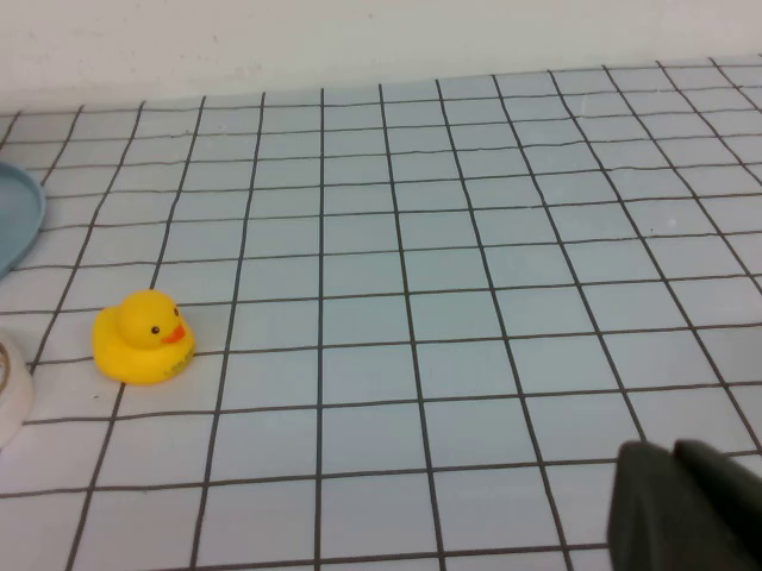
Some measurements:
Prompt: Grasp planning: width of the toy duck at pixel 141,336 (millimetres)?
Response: 40 millimetres

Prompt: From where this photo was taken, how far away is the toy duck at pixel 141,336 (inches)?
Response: 11 inches

